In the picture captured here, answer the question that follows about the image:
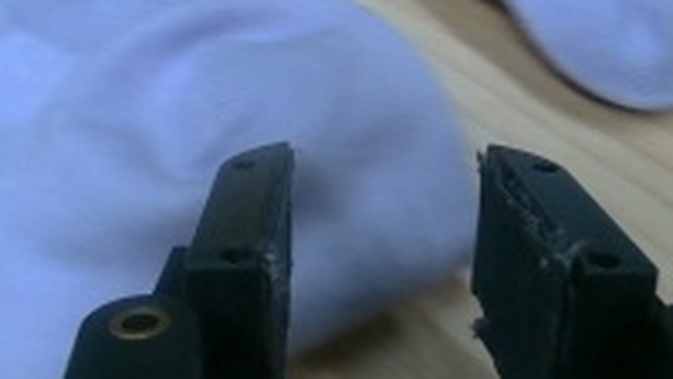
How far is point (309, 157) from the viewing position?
0.11m

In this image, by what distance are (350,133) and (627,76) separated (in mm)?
62

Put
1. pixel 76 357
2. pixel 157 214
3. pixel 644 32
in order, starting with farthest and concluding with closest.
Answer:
1. pixel 644 32
2. pixel 157 214
3. pixel 76 357

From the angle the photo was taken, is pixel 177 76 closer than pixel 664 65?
Yes

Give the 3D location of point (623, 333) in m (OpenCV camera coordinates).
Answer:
(0.028, 0.014, 0.073)

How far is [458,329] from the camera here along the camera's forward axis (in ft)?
0.42

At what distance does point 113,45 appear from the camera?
0.12 m

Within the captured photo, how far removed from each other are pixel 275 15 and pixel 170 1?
0.117 feet

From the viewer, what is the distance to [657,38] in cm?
13.8

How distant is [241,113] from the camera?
112 millimetres

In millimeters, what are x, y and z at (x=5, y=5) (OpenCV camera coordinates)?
(-71, -40, 154)

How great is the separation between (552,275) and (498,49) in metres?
0.09

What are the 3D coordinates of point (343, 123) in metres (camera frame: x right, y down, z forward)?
(0.001, -0.010, 0.110)

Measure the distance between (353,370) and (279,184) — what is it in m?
0.05

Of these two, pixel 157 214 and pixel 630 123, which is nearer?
pixel 157 214

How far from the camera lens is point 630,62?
13.9 centimetres

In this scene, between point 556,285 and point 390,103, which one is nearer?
point 556,285

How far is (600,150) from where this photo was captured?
0.470ft

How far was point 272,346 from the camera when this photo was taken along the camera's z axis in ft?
0.25

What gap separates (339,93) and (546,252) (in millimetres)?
45

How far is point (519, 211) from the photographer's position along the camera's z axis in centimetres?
8.6

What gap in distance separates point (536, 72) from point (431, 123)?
0.153 feet

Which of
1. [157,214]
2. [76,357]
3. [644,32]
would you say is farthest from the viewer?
[644,32]
